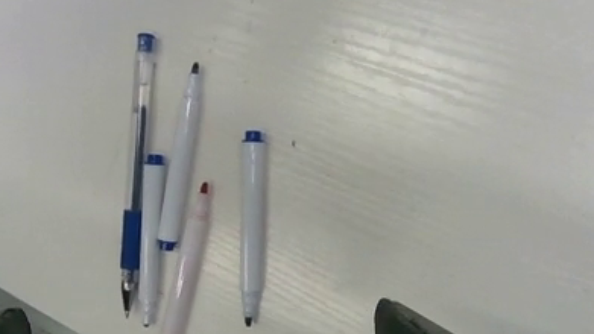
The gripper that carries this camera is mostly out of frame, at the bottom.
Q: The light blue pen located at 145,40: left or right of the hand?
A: left
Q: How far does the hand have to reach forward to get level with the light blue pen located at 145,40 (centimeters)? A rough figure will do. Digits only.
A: 17
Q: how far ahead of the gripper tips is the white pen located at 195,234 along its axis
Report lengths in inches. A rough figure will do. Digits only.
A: 4
